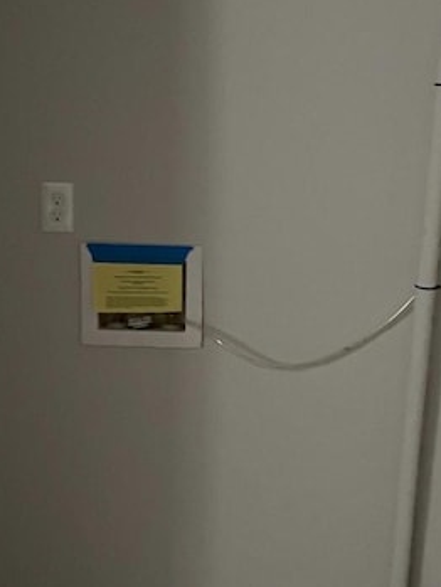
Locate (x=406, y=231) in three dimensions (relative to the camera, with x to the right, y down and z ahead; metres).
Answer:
(0.44, -0.15, 2.62)

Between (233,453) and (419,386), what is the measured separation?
48 centimetres

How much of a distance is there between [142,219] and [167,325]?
10.2 inches

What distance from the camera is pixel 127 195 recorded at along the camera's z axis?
262 centimetres

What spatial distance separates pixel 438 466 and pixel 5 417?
1.06 meters

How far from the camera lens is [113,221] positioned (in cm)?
264

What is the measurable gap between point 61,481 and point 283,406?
577mm

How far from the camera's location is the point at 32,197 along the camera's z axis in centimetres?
263

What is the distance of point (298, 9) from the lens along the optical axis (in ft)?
8.31

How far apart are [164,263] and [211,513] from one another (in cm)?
64

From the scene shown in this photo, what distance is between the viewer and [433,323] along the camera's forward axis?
2.63 m

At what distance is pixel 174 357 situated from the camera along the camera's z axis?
106 inches

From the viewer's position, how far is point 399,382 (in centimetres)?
270

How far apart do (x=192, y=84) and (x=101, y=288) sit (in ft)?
1.71

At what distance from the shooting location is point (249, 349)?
269cm

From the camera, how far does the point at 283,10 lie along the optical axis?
8.31ft

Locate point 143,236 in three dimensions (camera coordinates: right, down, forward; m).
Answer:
(-0.18, -0.13, 2.64)

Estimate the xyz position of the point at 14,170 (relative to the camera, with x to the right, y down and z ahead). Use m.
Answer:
(-0.48, -0.29, 2.63)
